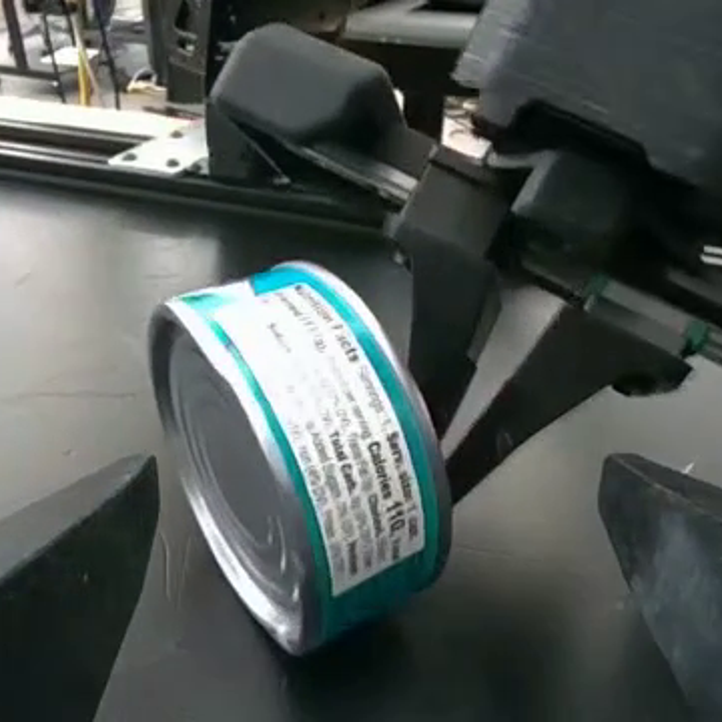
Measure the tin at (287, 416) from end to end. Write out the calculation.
Physical size ≈ 7.4 cm
Opposite edges: (224, 286), (382, 610)
Size in pixels = √((382 - 224)² + (610 - 286)²) = 360 px
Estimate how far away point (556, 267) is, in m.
0.151
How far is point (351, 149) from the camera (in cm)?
17.1
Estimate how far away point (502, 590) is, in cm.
17.2
